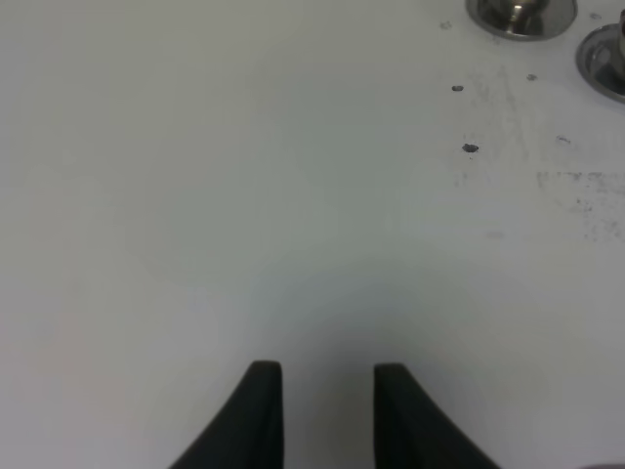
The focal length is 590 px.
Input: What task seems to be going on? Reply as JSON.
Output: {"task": "unclear; the gripper is over a mostly empty pale surface, possibly about to handle the metal objects near the top right"}
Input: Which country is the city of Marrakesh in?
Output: Marrakesh is in Morocco.
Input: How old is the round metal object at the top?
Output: I can't tell its age from the photo.
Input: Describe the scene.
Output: A pale, smooth surface fills most of the view, with dark marks and scuffs toward the upper right. Two shiny, round metal objects are partly visible at the top right, and two dark gripper fingers reach in from the bottom.
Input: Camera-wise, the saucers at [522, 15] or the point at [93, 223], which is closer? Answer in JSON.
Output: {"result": "point at [93, 223]"}
